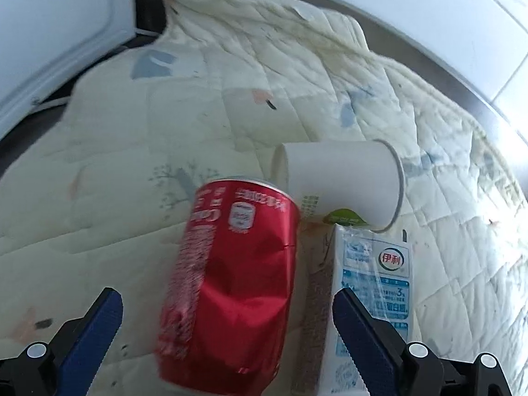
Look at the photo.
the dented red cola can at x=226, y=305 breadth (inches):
2.3
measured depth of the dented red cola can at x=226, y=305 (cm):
11.8
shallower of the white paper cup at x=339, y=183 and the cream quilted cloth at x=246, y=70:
white paper cup
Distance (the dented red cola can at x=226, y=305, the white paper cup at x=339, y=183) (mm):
108
